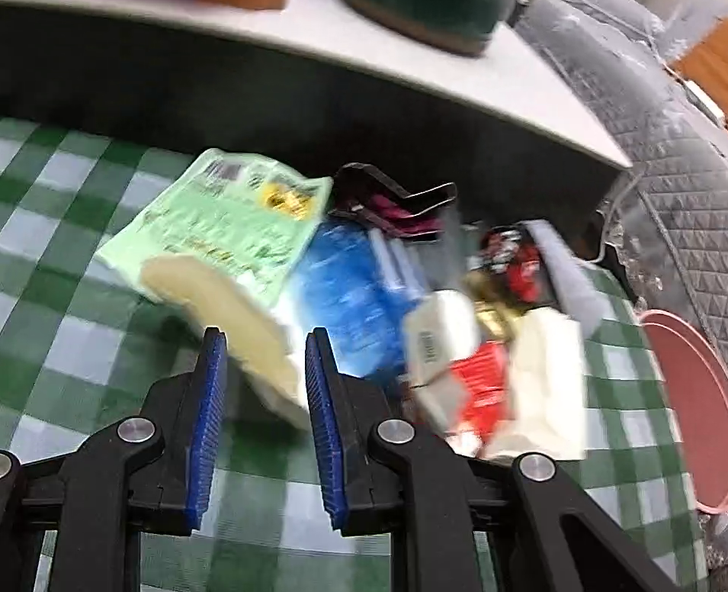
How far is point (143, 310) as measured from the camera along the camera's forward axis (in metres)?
0.220

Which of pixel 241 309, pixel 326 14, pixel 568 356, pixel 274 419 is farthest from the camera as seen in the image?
pixel 326 14

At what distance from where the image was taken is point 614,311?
1.238ft

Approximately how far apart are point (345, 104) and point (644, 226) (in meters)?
0.862

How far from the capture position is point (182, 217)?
0.261 metres

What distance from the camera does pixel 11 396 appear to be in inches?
6.41

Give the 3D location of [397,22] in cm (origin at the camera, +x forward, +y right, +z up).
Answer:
(31.8, 3.4, 20.6)

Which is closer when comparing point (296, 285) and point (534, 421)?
point (534, 421)

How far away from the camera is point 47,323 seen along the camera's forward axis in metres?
0.191

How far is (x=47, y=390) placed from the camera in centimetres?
17.3

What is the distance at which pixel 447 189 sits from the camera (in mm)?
298

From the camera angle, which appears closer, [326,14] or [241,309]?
[241,309]

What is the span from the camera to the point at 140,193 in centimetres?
26.2

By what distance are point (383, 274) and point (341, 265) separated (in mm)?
25

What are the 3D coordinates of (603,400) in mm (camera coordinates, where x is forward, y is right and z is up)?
(304, 176, -80)

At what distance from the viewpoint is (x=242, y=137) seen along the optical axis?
0.292m

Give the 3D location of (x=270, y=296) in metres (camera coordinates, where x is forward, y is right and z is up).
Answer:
(0.244, -0.049, 0.000)

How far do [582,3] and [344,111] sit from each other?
5.475ft

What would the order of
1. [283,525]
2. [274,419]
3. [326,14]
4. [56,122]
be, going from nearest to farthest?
[283,525] → [274,419] → [56,122] → [326,14]

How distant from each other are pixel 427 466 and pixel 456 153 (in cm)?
27.4

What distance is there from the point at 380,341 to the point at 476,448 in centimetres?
7.3

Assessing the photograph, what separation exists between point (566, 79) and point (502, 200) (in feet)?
3.637

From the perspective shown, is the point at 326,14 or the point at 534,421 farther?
the point at 326,14
